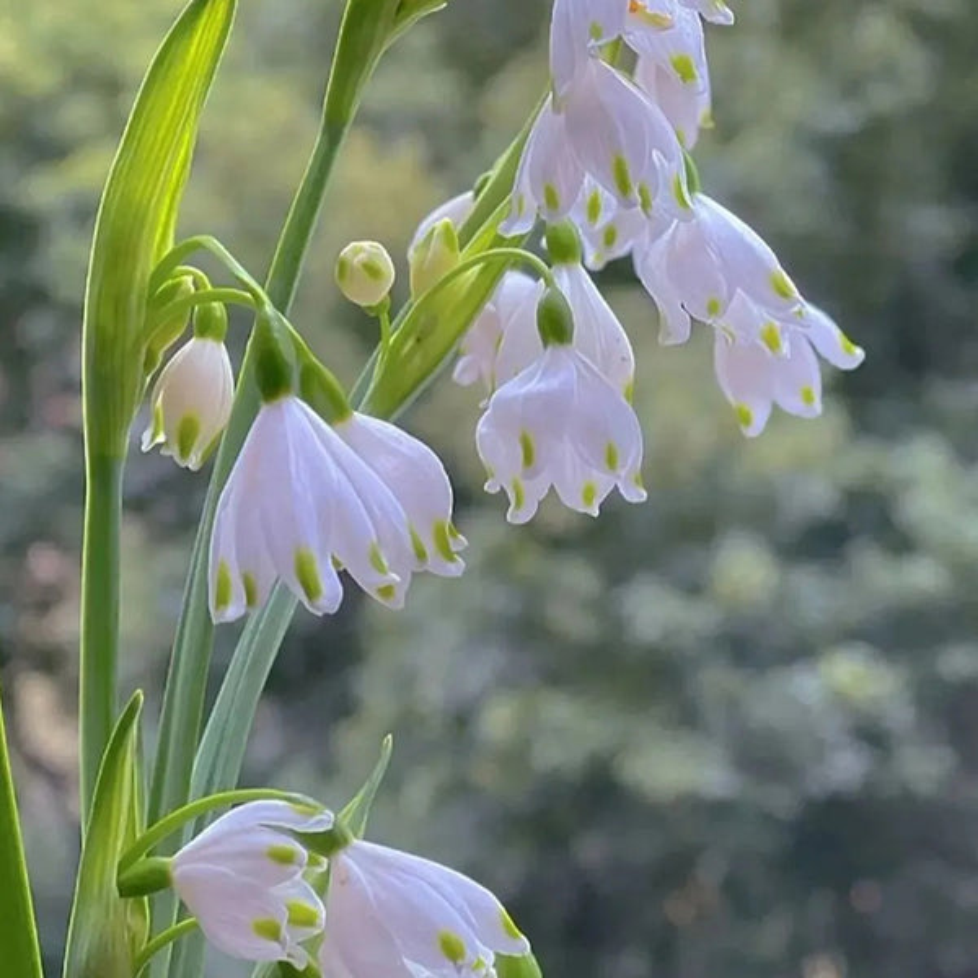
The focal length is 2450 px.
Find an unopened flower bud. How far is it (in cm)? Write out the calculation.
Pixel: (191, 401)
Opposite edges: (175, 460), (211, 339)
Apparent size = sqrt((211 - 175)**2 + (460 - 339)**2) = 126 px
Real size ~ 1.4 cm
Distance = focal length * real size / apparent size = 2450 * 1.4 / 126 = 27.2 cm
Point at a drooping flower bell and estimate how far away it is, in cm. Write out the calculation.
Pixel: (559, 427)
Opposite edges: (548, 292), (568, 506)
Apparent size = sqrt((568 - 548)**2 + (506 - 292)**2) = 215 px
Real size ~ 2.2 cm
Distance = focal length * real size / apparent size = 2450 * 2.2 / 215 = 25.1 cm
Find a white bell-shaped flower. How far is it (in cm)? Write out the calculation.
Pixel: (303, 519)
Opposite edges: (264, 405), (334, 610)
Apparent size = sqrt((334 - 264)**2 + (610 - 405)**2) = 217 px
Real size ~ 2.1 cm
Distance = focal length * real size / apparent size = 2450 * 2.1 / 217 = 23.7 cm
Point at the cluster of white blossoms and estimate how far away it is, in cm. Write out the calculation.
Pixel: (334, 900)
Opposite edges: (171, 861), (527, 949)
Apparent size = sqrt((527 - 171)**2 + (949 - 861)**2) = 367 px
Real size ~ 3.6 cm
Distance = focal length * real size / apparent size = 2450 * 3.6 / 367 = 24.0 cm
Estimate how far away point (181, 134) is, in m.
0.260
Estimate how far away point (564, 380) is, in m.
0.251
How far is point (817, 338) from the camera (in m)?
0.281
